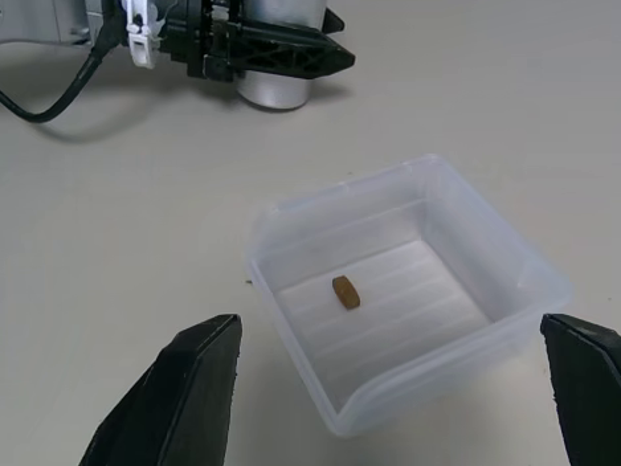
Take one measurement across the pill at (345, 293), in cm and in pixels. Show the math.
Physical span ≈ 1.6 cm
Edges: (336, 276), (354, 307)
Span in the image = √((354 − 336)² + (307 − 276)²) = 36 px
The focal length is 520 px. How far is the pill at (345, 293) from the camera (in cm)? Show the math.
Depth = focal length × physical span ÷ span in the image = 520 × 1.6 ÷ 36 = 23.1 cm
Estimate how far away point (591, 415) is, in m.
0.099
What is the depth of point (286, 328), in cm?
19.7
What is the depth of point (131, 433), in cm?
8.0
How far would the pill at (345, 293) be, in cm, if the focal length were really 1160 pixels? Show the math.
Depth = focal length × physical span ÷ span in the image = 1160 × 1.6 ÷ 36 = 51.6 cm
